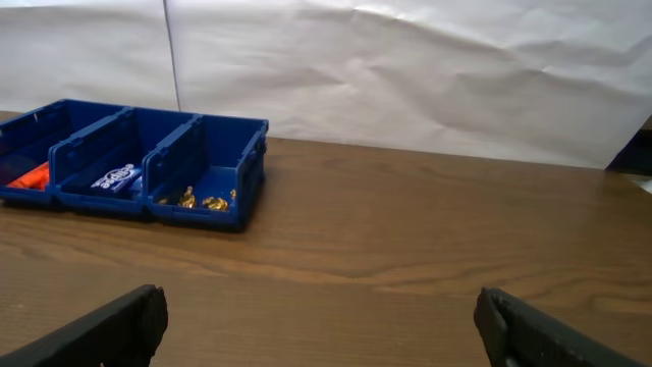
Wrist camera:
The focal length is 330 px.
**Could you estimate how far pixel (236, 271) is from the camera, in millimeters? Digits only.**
328

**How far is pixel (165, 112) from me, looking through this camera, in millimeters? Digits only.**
461

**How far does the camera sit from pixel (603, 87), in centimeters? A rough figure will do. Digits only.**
51

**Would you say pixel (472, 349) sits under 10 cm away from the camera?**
No

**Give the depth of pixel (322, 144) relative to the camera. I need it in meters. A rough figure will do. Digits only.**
0.61

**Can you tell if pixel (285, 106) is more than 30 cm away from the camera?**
Yes

